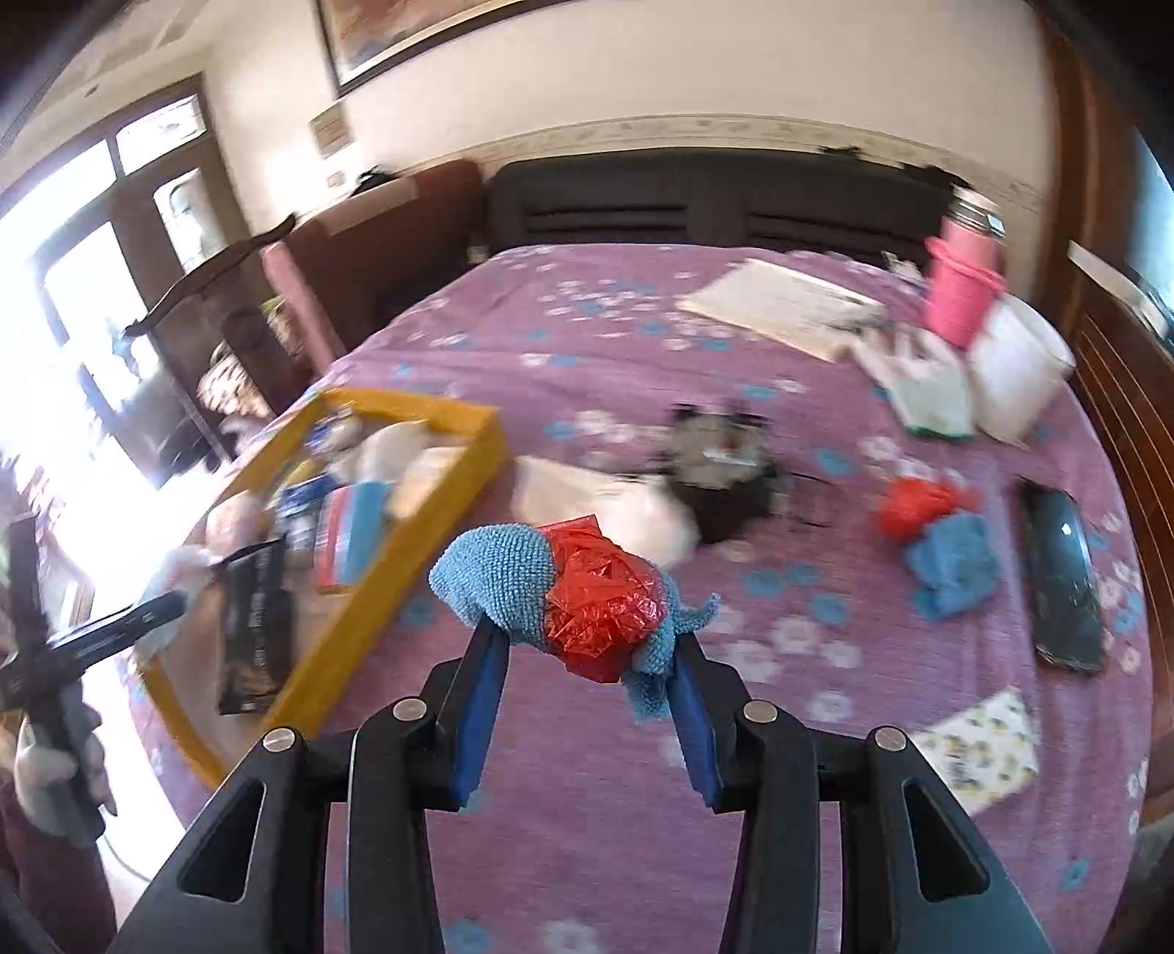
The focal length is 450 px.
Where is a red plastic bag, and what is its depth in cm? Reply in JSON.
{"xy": [605, 601], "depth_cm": 10.3}
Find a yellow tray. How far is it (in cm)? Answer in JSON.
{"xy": [320, 677], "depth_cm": 20.7}
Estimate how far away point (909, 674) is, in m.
0.179
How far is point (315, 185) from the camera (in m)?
1.788
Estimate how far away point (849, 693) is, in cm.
18.3
